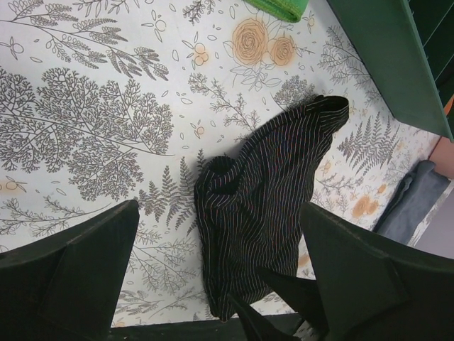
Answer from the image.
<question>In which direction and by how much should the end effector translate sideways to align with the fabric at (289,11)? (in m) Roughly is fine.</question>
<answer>right 0.06 metres</answer>
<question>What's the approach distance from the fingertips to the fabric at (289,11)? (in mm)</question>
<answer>~185 millimetres</answer>
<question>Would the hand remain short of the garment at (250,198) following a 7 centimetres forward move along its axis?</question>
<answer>yes</answer>
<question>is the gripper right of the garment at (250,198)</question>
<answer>no</answer>
